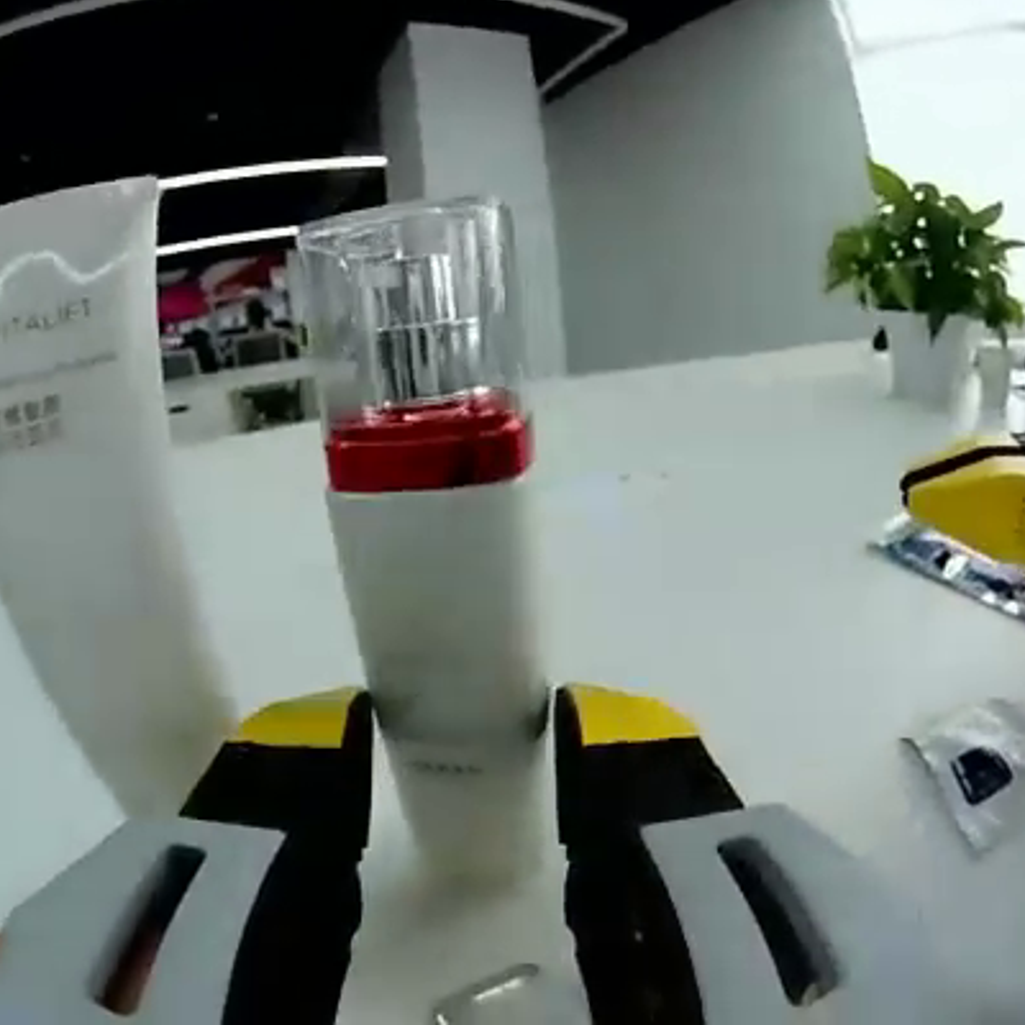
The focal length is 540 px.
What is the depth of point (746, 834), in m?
0.049
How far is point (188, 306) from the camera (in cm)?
435.7
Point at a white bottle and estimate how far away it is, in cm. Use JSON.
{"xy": [413, 313], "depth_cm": 8.3}
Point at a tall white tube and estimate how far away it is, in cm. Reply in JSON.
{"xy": [32, 288], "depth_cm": 8.0}
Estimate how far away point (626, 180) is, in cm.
308.5
